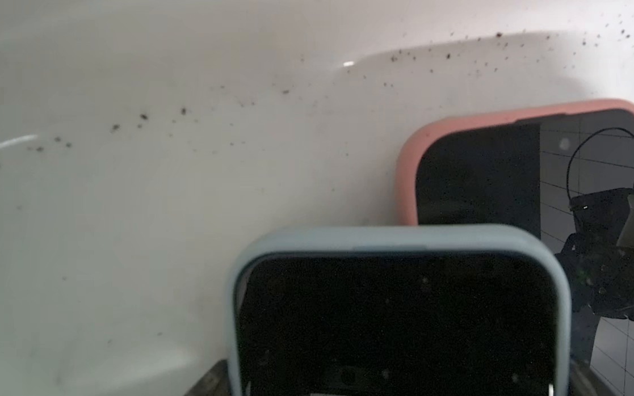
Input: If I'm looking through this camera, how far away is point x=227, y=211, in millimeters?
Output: 96 millimeters or so.
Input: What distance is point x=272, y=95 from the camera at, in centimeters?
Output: 9.2 centimeters.
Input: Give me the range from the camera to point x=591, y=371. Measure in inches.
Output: Looks like 3.0 inches.
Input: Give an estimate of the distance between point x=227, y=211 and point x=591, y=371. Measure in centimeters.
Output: I'd say 8.8 centimeters.
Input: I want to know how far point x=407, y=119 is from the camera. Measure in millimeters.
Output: It's about 98 millimeters away.
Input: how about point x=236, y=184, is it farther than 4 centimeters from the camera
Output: yes
